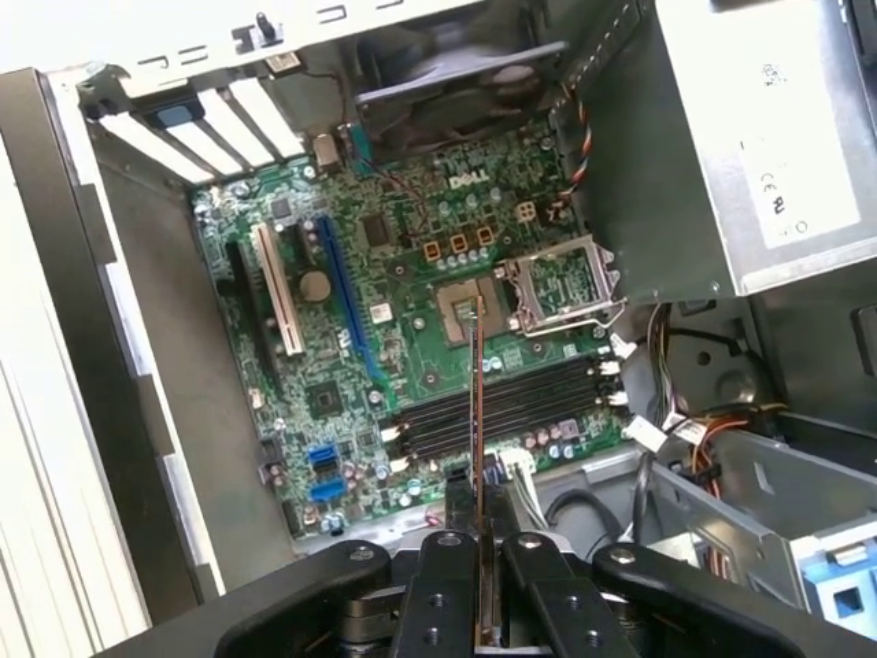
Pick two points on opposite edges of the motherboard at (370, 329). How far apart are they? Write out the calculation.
True size ~ 24.5 cm
Edges: (239, 364), (604, 269)
Size in the image = sqrt((604 - 239)**2 + (364 - 269)**2) = 377 px
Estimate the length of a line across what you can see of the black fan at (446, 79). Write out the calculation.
True size ~ 8.8 cm
Edges: (356, 103), (564, 48)
Size in the image = sqrt((564 - 356)**2 + (103 - 48)**2) = 215 px
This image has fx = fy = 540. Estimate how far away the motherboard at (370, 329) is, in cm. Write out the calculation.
Distance from the camera = focal length * true size / size in the image = 540 * 24.5 / 377 = 35.1 cm
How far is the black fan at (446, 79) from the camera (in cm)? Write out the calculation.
Distance from the camera = focal length * true size / size in the image = 540 * 8.8 / 215 = 22.1 cm
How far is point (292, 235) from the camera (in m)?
0.354
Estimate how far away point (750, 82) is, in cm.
22.5
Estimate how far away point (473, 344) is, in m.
0.360
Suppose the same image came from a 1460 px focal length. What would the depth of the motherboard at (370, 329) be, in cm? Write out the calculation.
Distance from the camera = focal length * true size / size in the image = 1460 * 24.5 / 377 = 94.9 cm
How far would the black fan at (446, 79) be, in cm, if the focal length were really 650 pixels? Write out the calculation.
Distance from the camera = focal length * true size / size in the image = 650 * 8.8 / 215 = 26.6 cm
